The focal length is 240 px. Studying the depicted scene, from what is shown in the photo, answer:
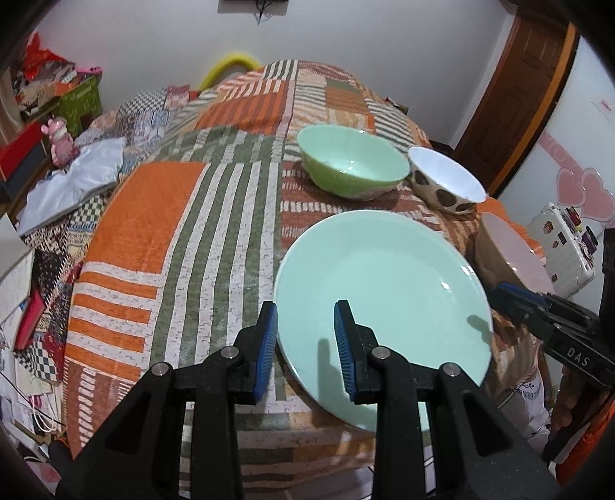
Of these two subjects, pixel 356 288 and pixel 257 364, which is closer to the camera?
pixel 257 364

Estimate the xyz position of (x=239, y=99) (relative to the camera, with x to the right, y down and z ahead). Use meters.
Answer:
(-0.153, -0.332, 0.437)

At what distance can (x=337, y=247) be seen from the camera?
0.20 metres

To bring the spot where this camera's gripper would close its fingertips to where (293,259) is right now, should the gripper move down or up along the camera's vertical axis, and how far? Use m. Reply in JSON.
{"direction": "up", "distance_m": 0.026}

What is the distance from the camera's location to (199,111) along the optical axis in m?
0.45

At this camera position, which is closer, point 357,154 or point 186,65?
point 357,154

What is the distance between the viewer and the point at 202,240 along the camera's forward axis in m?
0.21

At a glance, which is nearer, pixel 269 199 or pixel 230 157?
pixel 269 199

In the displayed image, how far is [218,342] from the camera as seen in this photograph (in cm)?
15.5

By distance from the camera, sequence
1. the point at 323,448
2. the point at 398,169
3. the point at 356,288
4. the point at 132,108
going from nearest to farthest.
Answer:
1. the point at 323,448
2. the point at 356,288
3. the point at 398,169
4. the point at 132,108

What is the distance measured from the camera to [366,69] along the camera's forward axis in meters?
1.30

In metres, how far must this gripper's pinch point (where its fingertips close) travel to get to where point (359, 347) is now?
0.05

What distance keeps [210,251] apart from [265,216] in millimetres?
66

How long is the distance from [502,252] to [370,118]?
44.1 cm

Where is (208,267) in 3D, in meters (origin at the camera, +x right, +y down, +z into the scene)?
(-0.086, 0.016, 0.191)

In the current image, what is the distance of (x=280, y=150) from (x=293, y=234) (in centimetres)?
17.5

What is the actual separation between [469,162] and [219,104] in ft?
7.54

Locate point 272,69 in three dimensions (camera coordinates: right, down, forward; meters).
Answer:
(-0.109, -0.551, 0.570)

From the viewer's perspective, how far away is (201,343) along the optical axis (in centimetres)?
15.2

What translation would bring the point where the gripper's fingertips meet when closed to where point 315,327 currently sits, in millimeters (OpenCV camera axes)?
(5, 19, 23)

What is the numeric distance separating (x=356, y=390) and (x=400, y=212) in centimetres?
24.2

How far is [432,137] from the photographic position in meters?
1.93

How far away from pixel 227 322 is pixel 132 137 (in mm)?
896

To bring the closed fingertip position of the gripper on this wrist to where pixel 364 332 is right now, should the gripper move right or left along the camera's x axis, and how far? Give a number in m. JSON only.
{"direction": "right", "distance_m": 0.024}

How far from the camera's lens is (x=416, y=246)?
8.33 inches

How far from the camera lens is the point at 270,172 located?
0.29 m

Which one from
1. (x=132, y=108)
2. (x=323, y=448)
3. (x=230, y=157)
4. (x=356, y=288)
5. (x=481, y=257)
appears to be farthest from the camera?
(x=132, y=108)
